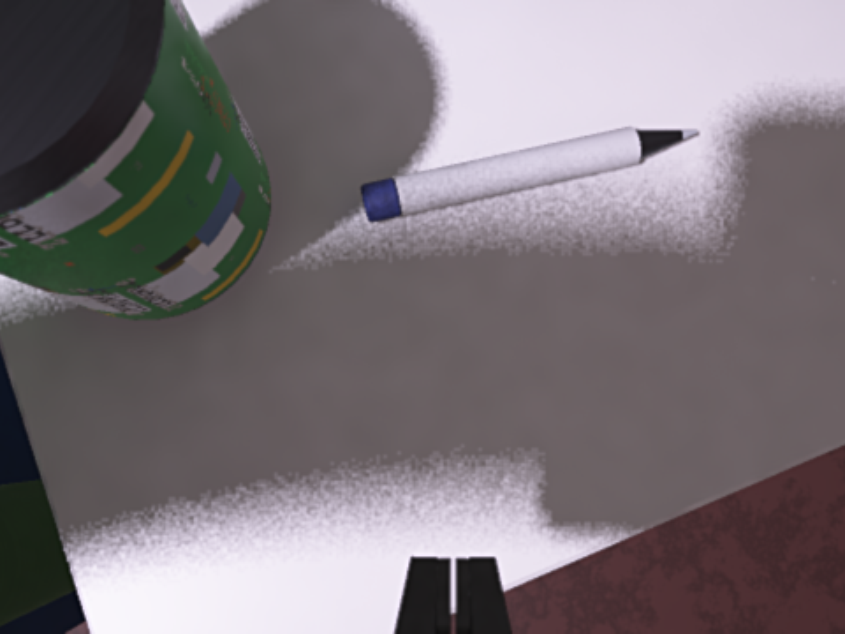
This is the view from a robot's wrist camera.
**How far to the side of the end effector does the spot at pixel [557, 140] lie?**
3.3 centimeters right.

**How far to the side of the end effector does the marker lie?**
1.8 centimeters right.

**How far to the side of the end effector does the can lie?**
6.3 centimeters left.

